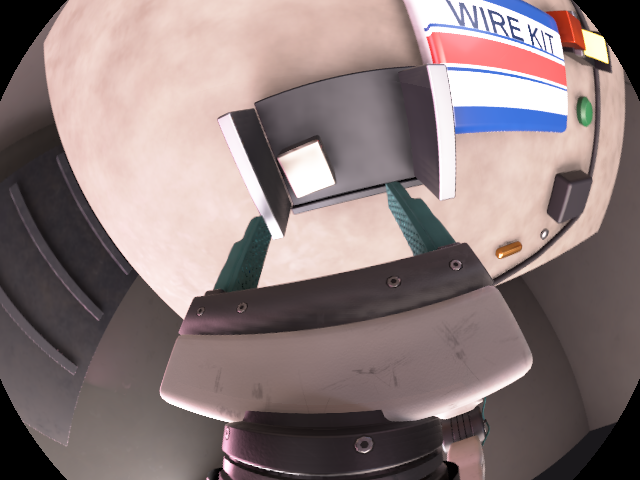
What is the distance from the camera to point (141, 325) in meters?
0.81

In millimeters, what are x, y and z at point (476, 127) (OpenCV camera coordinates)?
(161, -115, 151)

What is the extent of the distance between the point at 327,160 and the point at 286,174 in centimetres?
3.7

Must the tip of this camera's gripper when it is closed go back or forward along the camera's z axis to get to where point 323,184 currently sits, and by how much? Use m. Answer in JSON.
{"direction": "forward", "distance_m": 0.030}

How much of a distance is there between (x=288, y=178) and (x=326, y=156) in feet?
0.13

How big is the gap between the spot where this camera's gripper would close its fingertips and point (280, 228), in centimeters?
4.4

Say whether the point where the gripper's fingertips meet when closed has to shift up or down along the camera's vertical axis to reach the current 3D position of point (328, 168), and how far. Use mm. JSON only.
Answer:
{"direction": "up", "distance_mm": 39}

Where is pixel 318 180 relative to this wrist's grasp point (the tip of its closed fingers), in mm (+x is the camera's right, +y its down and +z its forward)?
(-5, -30, 28)

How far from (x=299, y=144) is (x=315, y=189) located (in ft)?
0.14

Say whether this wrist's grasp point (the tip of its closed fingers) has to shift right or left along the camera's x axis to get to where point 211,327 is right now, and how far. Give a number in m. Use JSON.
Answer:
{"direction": "left", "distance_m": 0.042}

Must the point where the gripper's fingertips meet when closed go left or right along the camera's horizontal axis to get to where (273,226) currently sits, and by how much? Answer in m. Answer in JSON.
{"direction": "left", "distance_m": 0.042}

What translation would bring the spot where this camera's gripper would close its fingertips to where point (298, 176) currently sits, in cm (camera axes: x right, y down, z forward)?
(-2.2, -3.4, 2.5)

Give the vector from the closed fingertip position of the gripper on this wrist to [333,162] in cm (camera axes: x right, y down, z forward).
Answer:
(1.0, -5.4, 4.5)

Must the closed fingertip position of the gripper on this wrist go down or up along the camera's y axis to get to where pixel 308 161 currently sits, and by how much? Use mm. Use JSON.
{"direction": "up", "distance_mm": 44}

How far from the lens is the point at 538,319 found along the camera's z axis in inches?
41.68

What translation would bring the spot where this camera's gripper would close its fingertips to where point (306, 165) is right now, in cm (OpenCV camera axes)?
(-1.5, -4.1, 1.9)

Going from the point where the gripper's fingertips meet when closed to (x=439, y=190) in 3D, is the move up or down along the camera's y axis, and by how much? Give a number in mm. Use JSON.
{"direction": "up", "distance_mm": 19}

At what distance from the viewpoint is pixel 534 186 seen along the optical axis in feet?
0.70

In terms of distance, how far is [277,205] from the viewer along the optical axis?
175 mm

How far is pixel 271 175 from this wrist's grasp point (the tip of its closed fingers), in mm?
63
